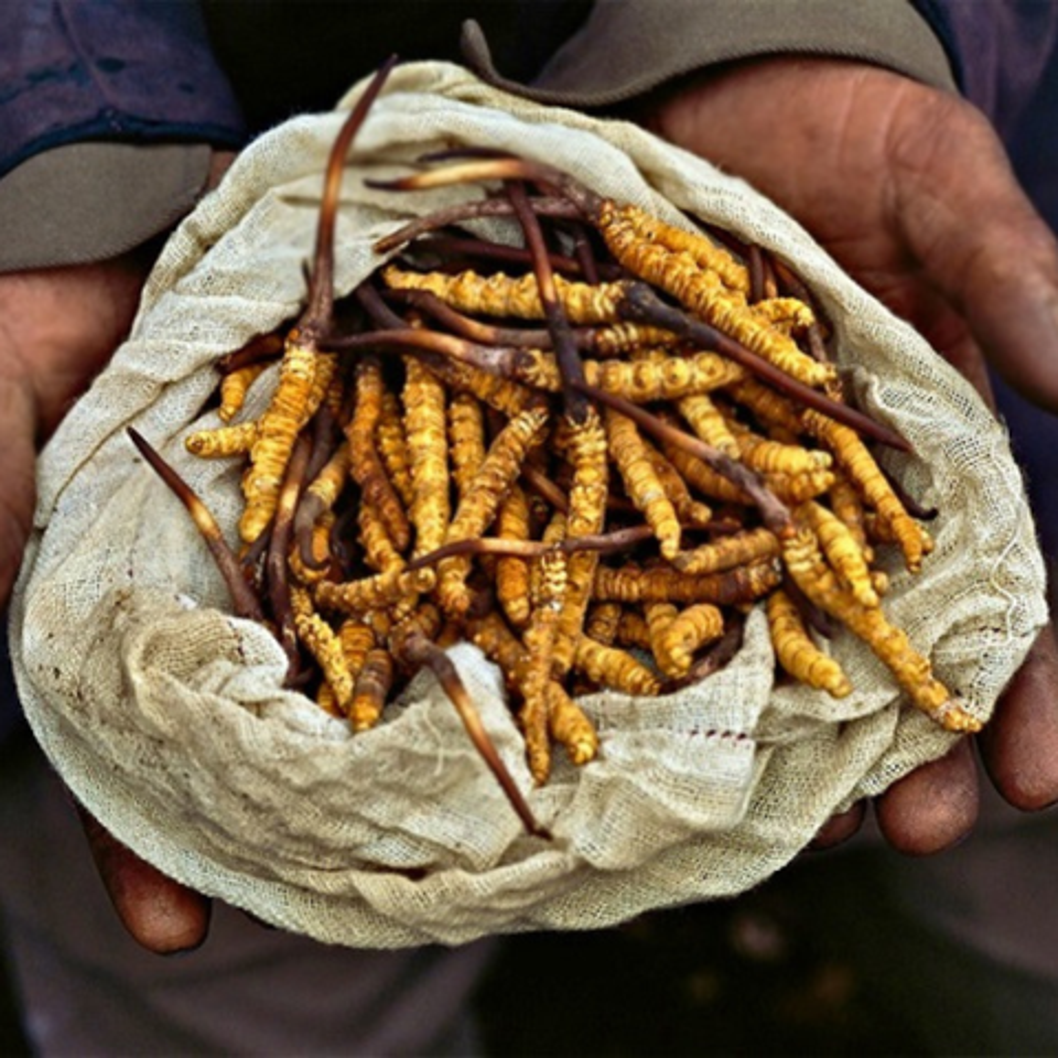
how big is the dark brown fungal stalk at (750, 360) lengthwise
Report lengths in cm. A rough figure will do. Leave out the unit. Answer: 6
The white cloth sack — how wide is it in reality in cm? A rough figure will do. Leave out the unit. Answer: 18
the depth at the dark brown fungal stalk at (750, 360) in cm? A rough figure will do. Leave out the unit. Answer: 38
